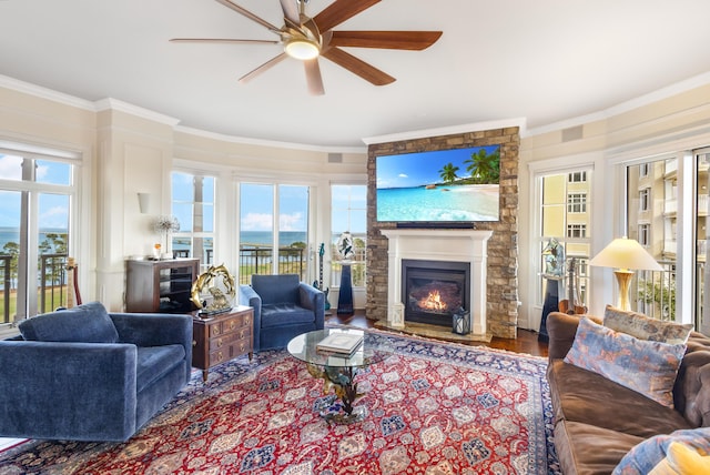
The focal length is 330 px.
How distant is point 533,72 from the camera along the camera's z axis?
2.83 meters

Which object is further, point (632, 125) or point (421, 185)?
point (421, 185)

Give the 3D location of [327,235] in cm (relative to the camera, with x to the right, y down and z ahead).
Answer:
(-45, -3, 547)

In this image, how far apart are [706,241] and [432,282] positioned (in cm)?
274

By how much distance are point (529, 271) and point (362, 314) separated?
8.25ft

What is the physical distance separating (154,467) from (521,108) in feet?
14.6

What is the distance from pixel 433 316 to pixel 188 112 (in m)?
4.08

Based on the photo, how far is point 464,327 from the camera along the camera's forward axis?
419 centimetres

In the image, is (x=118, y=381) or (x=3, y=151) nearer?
(x=118, y=381)

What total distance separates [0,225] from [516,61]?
4997 mm

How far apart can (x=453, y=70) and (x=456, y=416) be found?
109 inches

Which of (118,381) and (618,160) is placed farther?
(618,160)

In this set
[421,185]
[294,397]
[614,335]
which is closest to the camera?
[614,335]

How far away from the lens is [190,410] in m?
2.45

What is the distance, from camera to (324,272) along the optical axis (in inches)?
216

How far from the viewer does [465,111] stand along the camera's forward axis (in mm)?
3807

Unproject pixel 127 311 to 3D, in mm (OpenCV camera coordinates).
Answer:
(-2611, 845, 3764)

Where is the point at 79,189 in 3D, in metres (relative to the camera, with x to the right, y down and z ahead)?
(-3.04, -0.53, 3.63)

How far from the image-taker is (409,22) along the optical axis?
2.18 m

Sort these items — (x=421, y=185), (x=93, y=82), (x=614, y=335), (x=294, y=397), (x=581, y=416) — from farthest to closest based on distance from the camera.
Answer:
(x=421, y=185)
(x=93, y=82)
(x=294, y=397)
(x=614, y=335)
(x=581, y=416)

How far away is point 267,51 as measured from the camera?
8.41ft

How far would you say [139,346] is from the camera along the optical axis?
2.58m

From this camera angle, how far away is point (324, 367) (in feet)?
7.56
